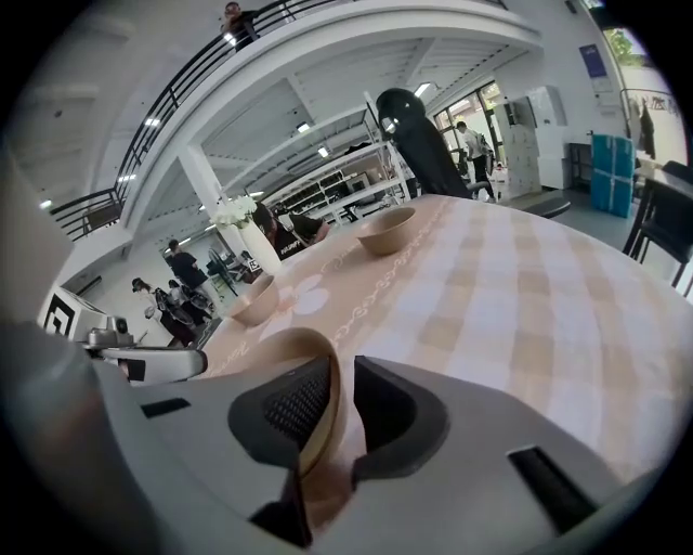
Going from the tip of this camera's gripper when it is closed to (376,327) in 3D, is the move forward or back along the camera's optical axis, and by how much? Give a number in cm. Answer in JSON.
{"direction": "forward", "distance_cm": 5.1}

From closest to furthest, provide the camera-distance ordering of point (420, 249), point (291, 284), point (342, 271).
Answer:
1. point (420, 249)
2. point (342, 271)
3. point (291, 284)

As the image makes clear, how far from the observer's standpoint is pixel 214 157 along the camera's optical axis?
2.184m

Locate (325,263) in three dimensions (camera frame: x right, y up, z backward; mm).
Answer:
(-43, 27, -372)

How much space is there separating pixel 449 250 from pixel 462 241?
0.029 m

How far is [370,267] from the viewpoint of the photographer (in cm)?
26.3

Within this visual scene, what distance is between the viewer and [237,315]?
0.236 metres

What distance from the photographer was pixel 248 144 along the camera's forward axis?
2471mm

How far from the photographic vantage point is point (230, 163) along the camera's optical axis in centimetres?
260.2

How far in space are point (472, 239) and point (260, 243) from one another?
54.4cm

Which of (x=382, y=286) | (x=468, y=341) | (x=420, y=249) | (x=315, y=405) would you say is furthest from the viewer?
(x=420, y=249)

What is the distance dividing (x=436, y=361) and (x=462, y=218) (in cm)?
27.0

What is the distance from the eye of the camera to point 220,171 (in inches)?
103.12

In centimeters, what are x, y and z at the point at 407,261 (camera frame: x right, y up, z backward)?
(9.2, 2.0, -22.6)

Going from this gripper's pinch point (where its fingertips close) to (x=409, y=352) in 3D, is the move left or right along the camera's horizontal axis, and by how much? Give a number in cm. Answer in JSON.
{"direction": "right", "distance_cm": 6.0}

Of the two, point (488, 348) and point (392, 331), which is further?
point (392, 331)

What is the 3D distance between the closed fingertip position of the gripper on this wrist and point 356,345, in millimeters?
50

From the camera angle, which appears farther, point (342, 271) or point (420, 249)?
point (342, 271)

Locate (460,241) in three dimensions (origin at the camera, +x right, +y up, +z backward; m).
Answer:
(0.168, 0.050, -0.204)

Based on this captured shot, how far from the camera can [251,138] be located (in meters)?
2.319

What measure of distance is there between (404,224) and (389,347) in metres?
0.168

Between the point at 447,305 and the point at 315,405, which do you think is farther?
the point at 447,305

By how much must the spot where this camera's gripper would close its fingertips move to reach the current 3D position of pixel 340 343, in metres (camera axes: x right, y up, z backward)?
(0.003, -0.017, -0.056)

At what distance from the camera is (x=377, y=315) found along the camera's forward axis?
17.0cm

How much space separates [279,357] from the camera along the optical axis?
130 millimetres

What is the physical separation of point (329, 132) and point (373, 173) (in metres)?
0.863
